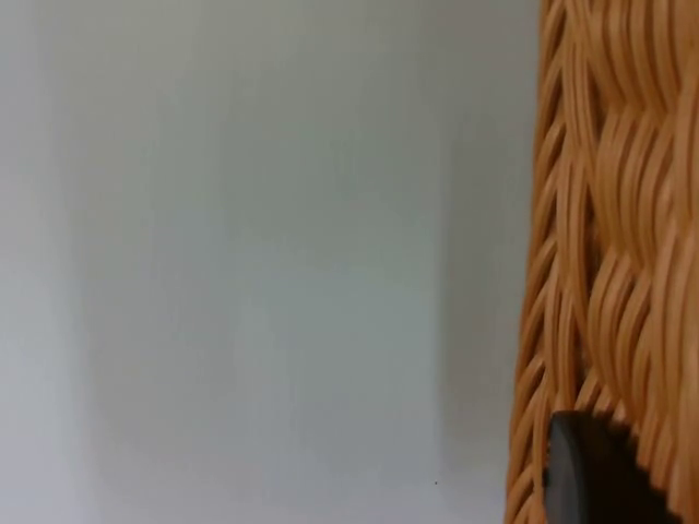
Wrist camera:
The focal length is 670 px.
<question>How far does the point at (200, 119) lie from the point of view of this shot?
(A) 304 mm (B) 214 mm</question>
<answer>B</answer>
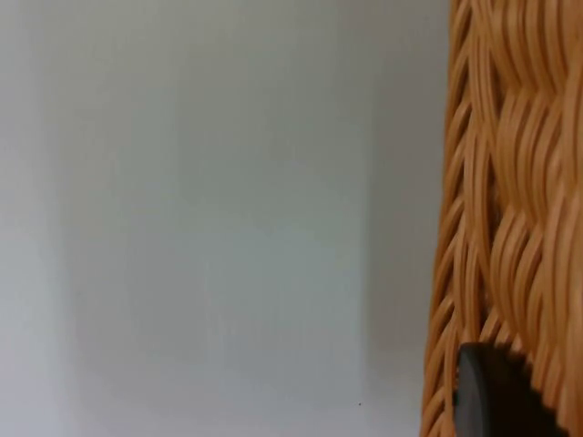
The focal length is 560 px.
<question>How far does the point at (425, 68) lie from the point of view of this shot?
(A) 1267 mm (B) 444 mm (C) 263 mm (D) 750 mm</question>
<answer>C</answer>
